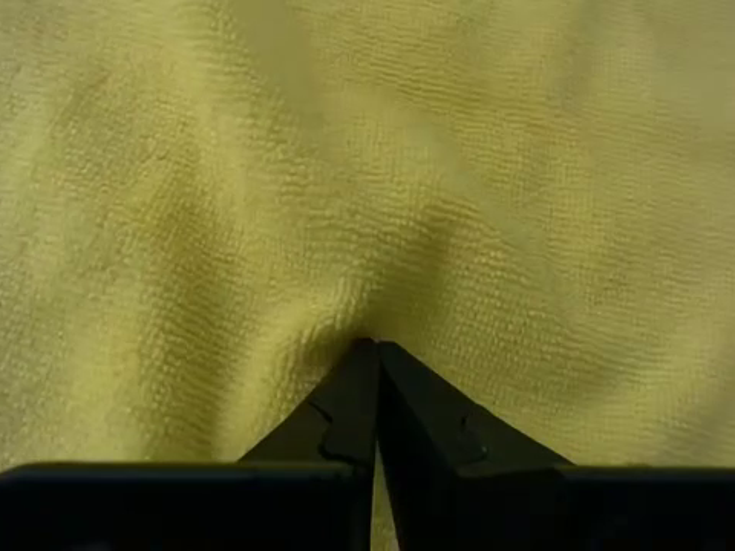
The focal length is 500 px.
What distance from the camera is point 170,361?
102 millimetres

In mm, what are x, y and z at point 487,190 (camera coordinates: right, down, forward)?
(30, -21, 125)

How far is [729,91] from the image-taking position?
0.148m

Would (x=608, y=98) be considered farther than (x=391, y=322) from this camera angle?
Yes

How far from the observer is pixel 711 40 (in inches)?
5.97

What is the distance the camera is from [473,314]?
114 mm

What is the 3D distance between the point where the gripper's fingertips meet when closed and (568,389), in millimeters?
45

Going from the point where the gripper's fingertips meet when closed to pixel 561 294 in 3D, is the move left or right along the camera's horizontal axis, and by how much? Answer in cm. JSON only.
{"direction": "right", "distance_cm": 4.3}

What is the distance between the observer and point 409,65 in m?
0.130

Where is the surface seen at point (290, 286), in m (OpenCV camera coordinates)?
(-0.017, 0.003, 0.108)

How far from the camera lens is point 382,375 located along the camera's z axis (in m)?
0.086

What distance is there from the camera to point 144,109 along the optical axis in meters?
0.114

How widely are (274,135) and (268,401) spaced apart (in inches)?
2.29

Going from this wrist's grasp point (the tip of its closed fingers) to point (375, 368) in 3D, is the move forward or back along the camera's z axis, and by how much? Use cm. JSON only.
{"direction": "back", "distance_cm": 2.2}

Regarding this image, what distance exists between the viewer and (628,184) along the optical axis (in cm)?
13.5

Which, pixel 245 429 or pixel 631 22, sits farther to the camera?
pixel 631 22

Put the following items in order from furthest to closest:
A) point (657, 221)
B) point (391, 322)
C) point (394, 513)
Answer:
point (657, 221)
point (391, 322)
point (394, 513)

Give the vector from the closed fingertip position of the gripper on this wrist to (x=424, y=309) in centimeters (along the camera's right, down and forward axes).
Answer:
(1.0, -1.2, 0.4)

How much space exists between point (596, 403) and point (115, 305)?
112 millimetres

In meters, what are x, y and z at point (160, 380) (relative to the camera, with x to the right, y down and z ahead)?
(-0.043, 0.022, 0.101)

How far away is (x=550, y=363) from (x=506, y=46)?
0.085 metres

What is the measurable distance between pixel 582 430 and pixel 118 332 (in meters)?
0.106

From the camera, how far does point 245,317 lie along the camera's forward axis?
10.8 centimetres

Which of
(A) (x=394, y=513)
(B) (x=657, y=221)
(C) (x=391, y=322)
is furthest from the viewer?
(B) (x=657, y=221)

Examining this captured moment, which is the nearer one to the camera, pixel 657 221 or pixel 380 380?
pixel 380 380

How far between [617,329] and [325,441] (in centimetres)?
9.2

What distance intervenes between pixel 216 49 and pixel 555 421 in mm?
116
